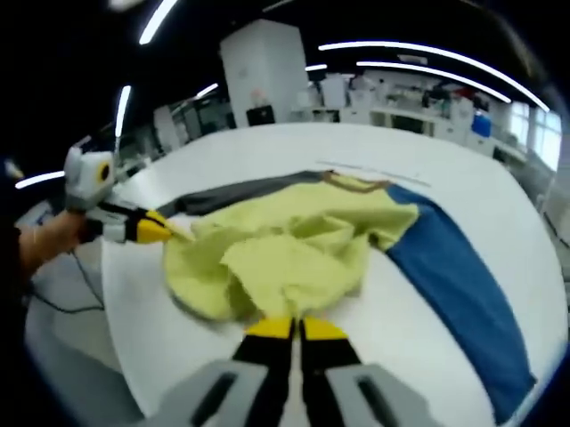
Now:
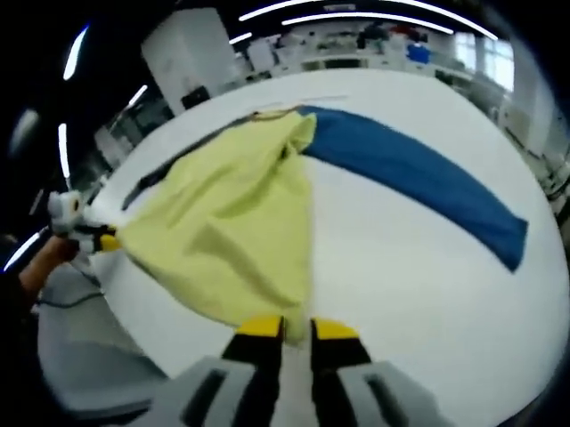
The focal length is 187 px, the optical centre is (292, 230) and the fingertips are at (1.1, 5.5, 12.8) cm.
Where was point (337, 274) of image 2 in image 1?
out of view
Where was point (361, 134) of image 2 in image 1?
[444, 246]
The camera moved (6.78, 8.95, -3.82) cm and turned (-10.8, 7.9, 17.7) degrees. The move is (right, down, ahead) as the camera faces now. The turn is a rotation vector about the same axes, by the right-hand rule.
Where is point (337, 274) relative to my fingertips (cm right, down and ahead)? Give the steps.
Match in image 1: out of view, so can't triangulate
Depth by eye ≈ 13.4 cm
Right of the camera ≈ 3.3 cm
Down from the camera ≈ 3.3 cm
Offset = (right, down, depth) - fingertips = (3.3, 3.3, 13.4) - (1.1, 5.5, 12.8) = (2.2, -2.2, 0.6) cm
Between the fingers? no
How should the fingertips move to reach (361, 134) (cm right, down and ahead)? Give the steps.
Match in image 1: (444, 246)
Lens distortion: too large to triangulate
Depth by eye ≈ 22.9 cm
Right of the camera ≈ 9.8 cm
Down from the camera ≈ -13.7 cm
Offset = (right, down, depth) - fingertips = (9.8, -13.7, 22.9) - (1.1, 5.5, 12.8) = (8.7, -19.2, 10.1) cm
Between the fingers? no
